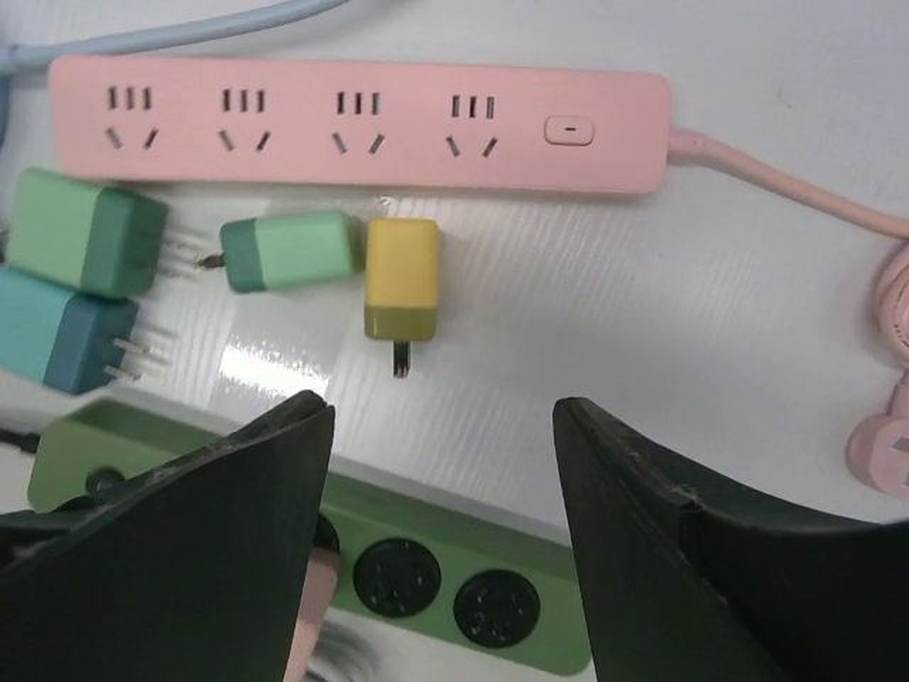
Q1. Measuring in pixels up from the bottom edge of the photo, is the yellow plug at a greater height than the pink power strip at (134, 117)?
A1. No

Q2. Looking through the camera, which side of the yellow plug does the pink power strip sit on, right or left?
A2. Left

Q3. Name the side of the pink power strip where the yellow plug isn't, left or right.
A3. Left

